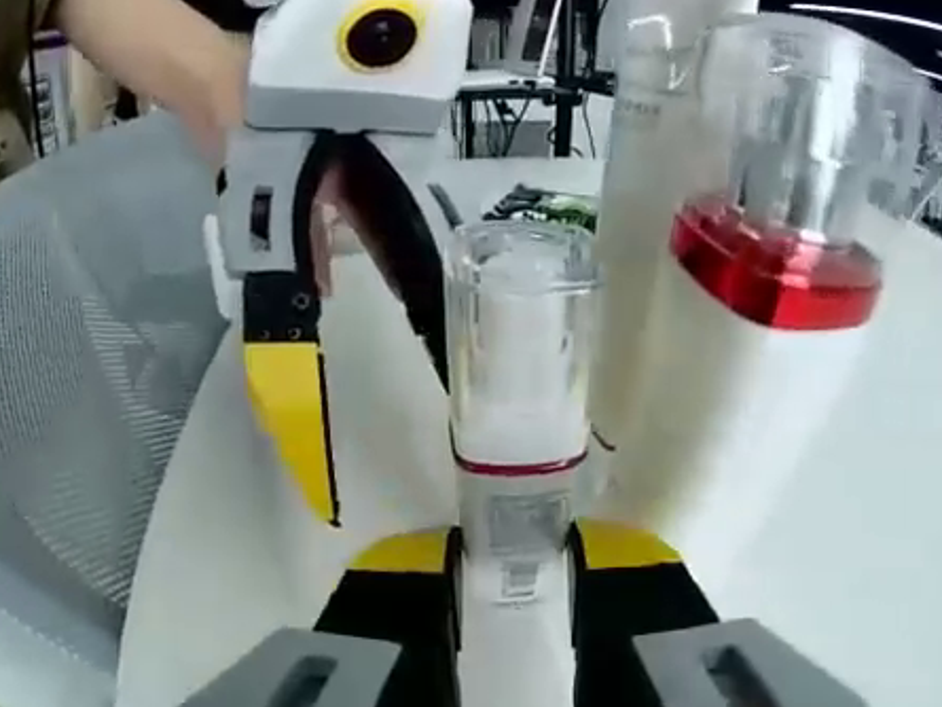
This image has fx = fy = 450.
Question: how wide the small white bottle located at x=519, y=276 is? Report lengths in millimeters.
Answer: Roughly 24 millimeters.

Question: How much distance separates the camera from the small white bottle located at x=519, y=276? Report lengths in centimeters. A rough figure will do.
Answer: I'd estimate 7 centimeters.

